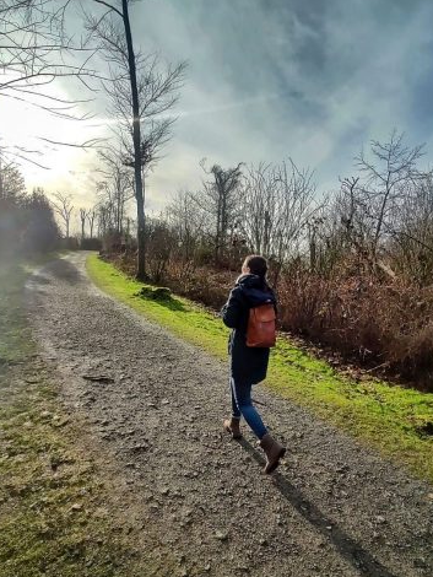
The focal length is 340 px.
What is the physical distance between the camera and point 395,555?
2.72m

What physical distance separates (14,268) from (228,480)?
64.5ft

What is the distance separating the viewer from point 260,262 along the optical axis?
3750 millimetres

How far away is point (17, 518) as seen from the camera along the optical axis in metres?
2.69

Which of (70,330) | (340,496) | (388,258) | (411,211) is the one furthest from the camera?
(411,211)

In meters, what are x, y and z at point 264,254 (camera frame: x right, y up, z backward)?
(1.71, 1.23, -12.52)

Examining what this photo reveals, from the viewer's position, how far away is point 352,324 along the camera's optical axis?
24.2 feet

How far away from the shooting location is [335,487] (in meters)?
3.43

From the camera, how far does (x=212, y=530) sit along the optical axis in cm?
278

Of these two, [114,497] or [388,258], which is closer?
[114,497]

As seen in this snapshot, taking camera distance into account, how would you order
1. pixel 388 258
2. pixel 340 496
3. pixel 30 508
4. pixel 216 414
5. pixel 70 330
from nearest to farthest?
1. pixel 30 508
2. pixel 340 496
3. pixel 216 414
4. pixel 70 330
5. pixel 388 258

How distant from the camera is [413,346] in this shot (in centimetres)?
620

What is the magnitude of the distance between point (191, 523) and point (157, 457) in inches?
36.2

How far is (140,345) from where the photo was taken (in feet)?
23.4

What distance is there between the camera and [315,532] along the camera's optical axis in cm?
287

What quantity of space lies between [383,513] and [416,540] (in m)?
0.30

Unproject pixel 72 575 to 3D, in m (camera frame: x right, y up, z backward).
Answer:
(-0.96, -1.90, -2.29)

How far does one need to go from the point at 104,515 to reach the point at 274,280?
8.04m

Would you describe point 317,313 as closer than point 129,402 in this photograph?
No

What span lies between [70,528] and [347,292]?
687 cm

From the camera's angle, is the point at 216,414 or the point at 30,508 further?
the point at 216,414

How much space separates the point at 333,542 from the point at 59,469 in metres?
2.48

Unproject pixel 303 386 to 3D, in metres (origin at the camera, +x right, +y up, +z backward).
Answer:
(1.43, -1.61, -5.77)
